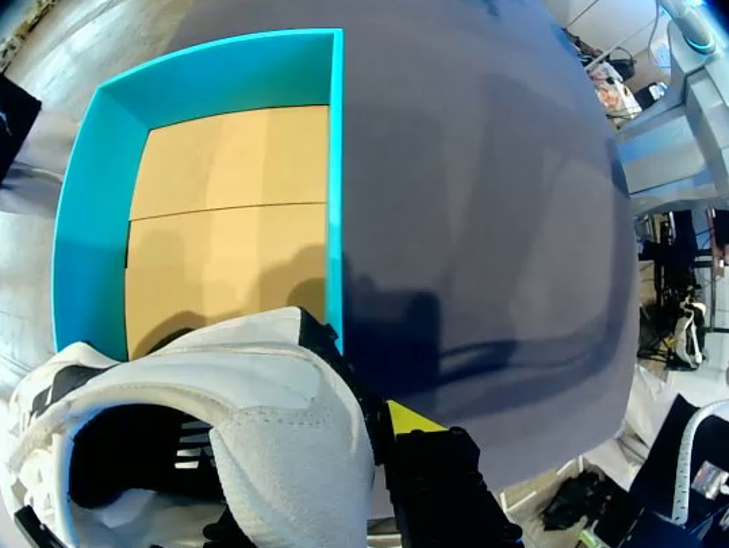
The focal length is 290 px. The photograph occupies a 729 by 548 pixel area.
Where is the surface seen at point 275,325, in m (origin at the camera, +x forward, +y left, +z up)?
(0.123, 0.040, -0.023)

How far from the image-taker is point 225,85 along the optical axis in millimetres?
259

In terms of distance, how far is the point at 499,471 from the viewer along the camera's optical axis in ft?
1.131

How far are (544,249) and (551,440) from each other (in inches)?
13.09

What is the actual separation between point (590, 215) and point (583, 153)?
0.442ft

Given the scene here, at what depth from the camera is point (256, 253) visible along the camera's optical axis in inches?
12.42

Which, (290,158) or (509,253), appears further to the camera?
(509,253)

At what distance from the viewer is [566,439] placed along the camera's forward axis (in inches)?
14.39

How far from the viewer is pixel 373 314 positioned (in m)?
0.334

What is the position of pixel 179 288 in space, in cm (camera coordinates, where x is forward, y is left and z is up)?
(29.9, 22.8, -1.5)

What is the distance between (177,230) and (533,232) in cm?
49.0

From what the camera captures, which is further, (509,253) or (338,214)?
(509,253)

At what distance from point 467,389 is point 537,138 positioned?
1.388 feet

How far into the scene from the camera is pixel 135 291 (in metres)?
0.288

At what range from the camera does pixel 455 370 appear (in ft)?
1.125

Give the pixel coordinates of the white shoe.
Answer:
(250, 470)

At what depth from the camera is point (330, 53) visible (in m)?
0.235

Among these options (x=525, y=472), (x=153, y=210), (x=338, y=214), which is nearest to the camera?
(x=338, y=214)
